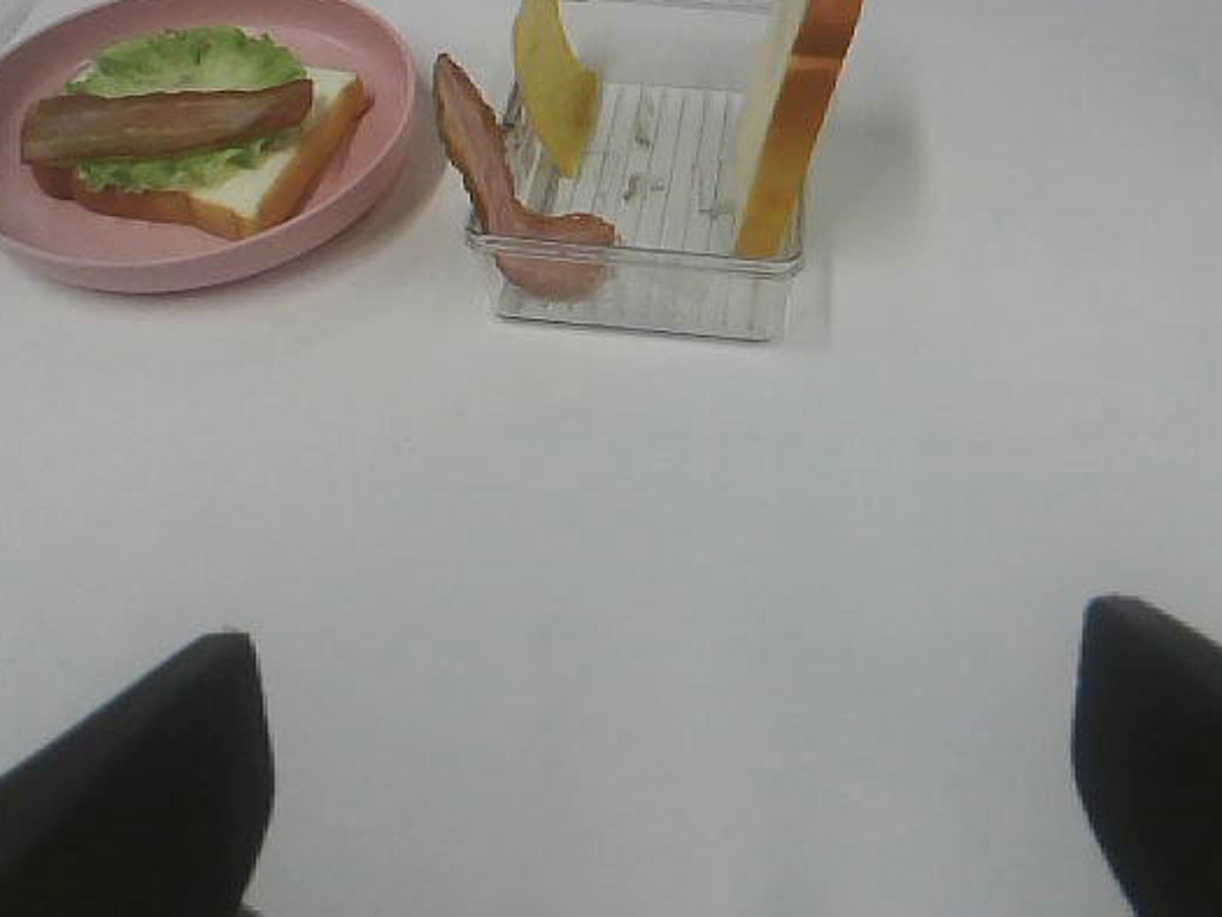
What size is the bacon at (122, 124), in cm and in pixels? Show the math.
True size ≈ 12.3 cm
Endpoints: (22, 132), (308, 110)
Size in the image = sqrt((308 - 22)^2 + (132 - 110)^2) = 287 px
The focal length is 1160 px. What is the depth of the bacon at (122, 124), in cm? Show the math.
Distance from the camera = focal length * true size / size in the image = 1160 * 12.3 / 287 = 49.7 cm
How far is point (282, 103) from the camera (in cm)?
52.0
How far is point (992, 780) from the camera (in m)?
0.36
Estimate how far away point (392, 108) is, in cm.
55.0
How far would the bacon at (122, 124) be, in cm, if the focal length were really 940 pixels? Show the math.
Distance from the camera = focal length * true size / size in the image = 940 * 12.3 / 287 = 40.3 cm
